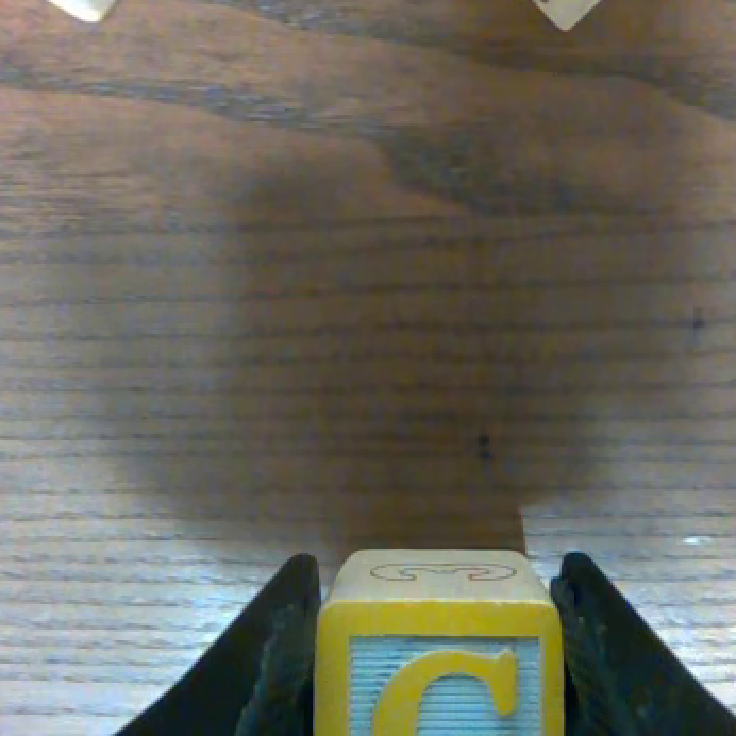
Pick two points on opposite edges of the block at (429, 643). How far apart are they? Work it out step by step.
Actual span ≈ 2.6 cm
Opposite edges: (318, 643), (560, 643)
Span in pixels = 560 - 318 = 242 px
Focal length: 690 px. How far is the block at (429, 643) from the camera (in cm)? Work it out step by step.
Distance = focal length * actual span / span in pixels = 690 * 2.6 / 242 = 7.4 cm
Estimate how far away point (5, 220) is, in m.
0.103
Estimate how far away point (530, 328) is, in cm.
10.7
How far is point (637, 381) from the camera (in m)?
0.109
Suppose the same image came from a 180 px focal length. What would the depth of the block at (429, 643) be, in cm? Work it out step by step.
Distance = focal length * actual span / span in pixels = 180 * 2.6 / 242 = 1.9 cm
